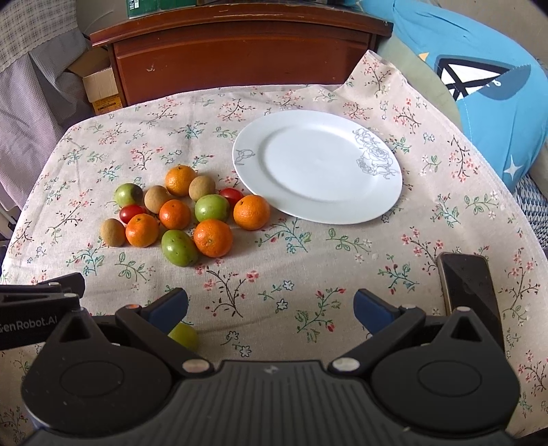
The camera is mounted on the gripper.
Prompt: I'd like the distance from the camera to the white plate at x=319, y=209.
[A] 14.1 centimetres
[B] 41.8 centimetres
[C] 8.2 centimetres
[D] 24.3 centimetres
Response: [D]

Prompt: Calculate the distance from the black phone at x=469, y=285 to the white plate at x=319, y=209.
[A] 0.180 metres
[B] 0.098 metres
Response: [A]

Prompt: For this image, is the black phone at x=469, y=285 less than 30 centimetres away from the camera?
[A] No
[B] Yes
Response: [B]

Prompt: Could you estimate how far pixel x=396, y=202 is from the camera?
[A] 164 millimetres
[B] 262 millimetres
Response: [B]

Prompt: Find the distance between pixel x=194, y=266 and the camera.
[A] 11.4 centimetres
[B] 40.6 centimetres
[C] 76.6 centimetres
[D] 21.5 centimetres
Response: [D]

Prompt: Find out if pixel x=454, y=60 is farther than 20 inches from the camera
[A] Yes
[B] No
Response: [B]

